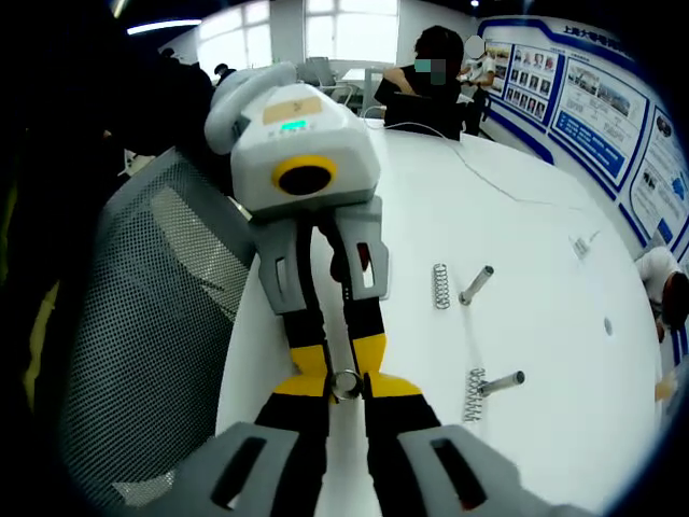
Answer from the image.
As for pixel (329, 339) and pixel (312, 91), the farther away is pixel (329, 339).
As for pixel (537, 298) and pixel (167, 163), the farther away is pixel (537, 298).
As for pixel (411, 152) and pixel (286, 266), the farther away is pixel (411, 152).
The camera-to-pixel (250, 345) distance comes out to 196 millimetres.
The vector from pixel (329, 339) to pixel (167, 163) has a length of 244 millimetres.
